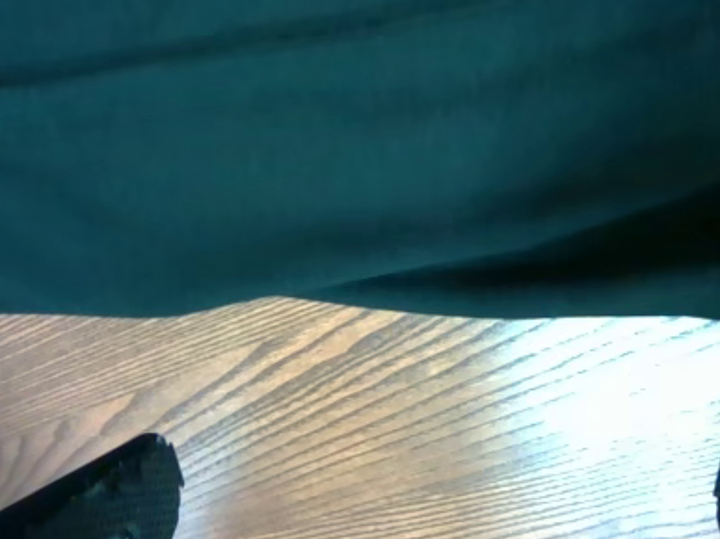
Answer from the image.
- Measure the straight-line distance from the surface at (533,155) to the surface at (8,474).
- I get 44.6 cm.
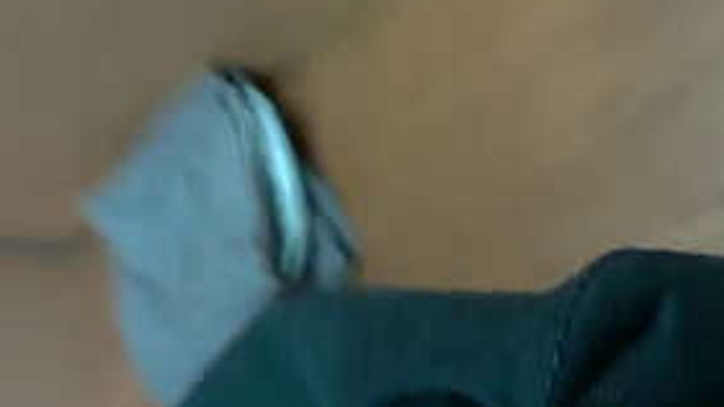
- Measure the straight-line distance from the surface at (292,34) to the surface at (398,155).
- I get 19.1 cm.
